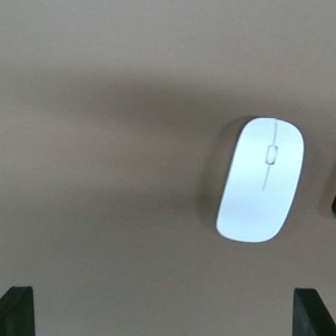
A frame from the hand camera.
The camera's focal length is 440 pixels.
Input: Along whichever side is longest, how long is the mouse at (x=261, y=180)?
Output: around 4.4 inches
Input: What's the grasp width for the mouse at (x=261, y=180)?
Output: That'd be about 2.4 inches.
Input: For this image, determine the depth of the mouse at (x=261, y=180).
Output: 14.4 inches or so.
